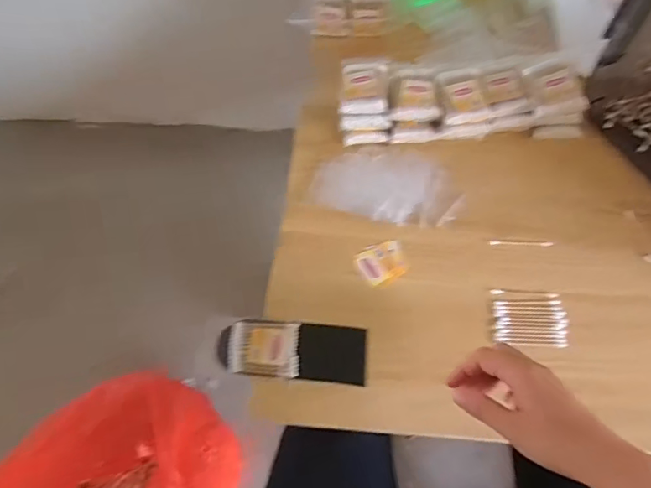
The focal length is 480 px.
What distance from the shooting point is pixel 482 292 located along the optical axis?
54.4cm

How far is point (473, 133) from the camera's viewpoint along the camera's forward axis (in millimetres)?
614

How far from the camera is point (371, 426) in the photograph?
48.9 centimetres

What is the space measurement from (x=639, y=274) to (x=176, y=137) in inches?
61.91

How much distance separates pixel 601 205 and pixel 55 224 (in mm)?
1535

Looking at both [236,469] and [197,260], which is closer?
[236,469]

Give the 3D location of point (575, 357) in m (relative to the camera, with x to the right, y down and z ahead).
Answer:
(0.292, 0.132, 0.548)

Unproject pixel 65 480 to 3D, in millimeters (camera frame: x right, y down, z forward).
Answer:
(-428, 390, 828)

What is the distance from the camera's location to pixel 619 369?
523 millimetres

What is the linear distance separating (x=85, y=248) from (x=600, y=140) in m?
1.520

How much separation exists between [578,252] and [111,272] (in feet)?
4.882

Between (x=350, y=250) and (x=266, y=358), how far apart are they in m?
0.159

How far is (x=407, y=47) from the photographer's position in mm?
748

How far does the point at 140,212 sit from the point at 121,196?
0.272 ft

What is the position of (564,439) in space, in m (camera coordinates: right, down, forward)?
(0.175, 0.143, 0.348)

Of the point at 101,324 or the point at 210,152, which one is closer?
the point at 101,324

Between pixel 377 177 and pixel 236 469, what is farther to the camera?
pixel 236 469

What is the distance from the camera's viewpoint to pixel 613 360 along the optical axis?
0.527m

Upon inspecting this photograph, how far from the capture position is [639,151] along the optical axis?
23.35 inches

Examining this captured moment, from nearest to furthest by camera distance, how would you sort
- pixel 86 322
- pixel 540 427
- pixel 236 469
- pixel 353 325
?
1. pixel 540 427
2. pixel 353 325
3. pixel 236 469
4. pixel 86 322

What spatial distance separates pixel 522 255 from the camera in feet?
1.874

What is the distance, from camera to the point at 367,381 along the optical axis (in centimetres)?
51.8

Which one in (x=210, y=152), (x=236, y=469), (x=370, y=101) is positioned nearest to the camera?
(x=370, y=101)
